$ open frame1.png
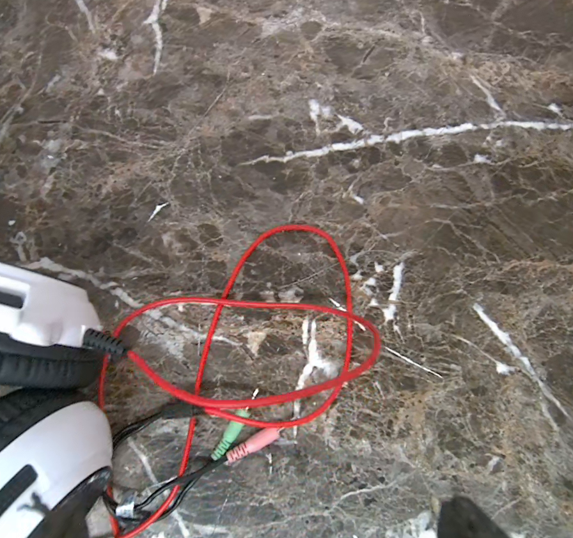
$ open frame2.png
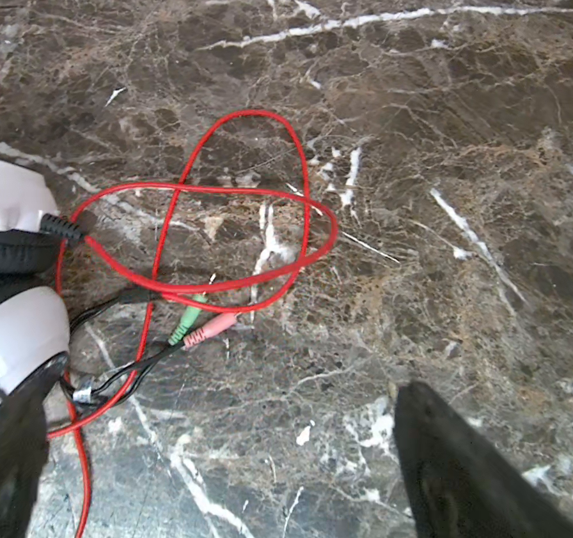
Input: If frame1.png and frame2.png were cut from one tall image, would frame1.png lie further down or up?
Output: Up
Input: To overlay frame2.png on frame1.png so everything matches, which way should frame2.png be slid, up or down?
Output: Down
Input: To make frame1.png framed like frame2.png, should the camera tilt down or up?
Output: Down
